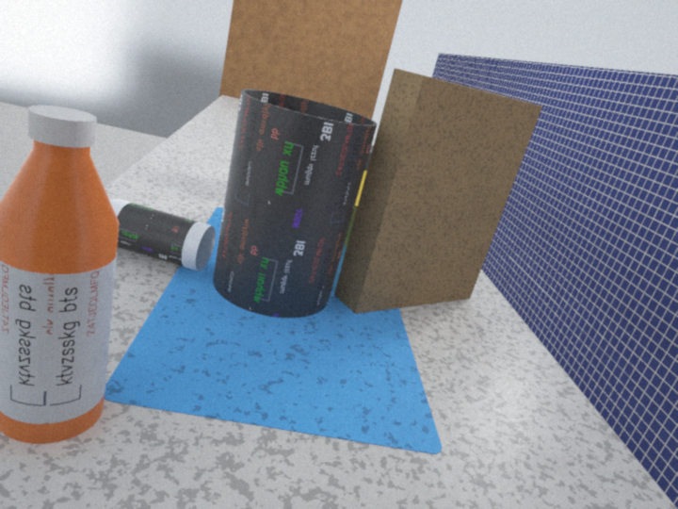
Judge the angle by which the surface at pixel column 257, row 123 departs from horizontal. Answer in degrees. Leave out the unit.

90

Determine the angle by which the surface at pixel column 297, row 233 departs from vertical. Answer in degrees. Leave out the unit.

1

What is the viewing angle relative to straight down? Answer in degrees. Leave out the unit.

69

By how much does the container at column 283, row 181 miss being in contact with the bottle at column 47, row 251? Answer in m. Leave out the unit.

0.164

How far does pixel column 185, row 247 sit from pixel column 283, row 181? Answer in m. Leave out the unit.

0.142

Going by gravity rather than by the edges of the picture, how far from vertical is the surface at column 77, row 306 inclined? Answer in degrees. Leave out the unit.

0

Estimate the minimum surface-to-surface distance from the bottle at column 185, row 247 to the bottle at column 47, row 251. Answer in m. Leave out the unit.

0.186

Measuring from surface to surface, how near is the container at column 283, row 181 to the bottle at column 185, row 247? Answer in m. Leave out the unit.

0.013

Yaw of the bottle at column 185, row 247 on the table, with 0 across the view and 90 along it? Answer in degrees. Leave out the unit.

9

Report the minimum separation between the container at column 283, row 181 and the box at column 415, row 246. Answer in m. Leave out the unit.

0.005

